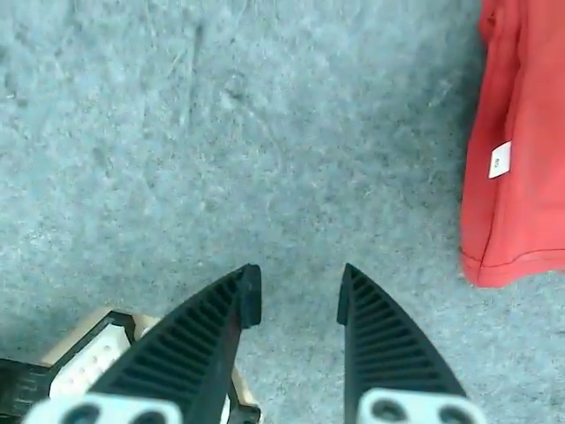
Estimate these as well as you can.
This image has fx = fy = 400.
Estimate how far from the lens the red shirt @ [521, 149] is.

About 20.0 centimetres

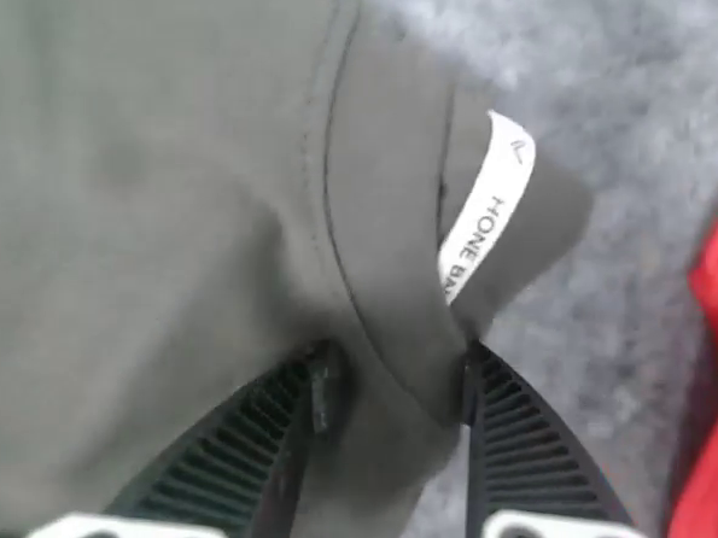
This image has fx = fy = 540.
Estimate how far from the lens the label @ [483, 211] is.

About 12.0 centimetres

